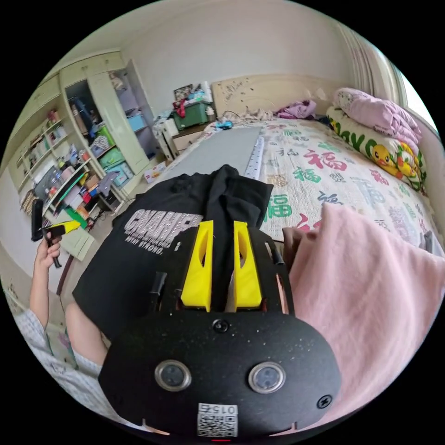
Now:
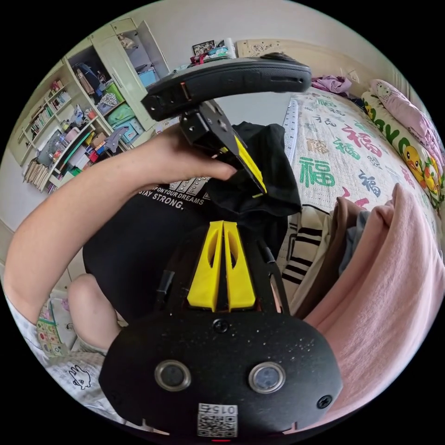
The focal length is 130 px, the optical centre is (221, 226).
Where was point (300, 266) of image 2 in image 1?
hidden
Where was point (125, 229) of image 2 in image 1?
[118, 270]
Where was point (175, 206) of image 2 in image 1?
[156, 251]
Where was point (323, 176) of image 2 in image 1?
[281, 208]
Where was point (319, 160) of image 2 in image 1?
[277, 194]
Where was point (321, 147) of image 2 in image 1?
[281, 180]
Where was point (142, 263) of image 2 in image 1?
[132, 299]
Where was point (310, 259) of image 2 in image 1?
hidden
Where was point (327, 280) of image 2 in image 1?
hidden
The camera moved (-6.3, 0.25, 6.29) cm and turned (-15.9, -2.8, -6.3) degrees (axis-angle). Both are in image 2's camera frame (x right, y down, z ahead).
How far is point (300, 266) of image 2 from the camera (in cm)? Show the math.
Same point in image 1: hidden, so can't triangulate
Estimated depth ≈ 19.5 cm
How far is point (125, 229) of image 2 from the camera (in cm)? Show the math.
Same point in image 1: (118, 270)
Lens distortion: too large to triangulate
Estimated depth ≈ 32.7 cm
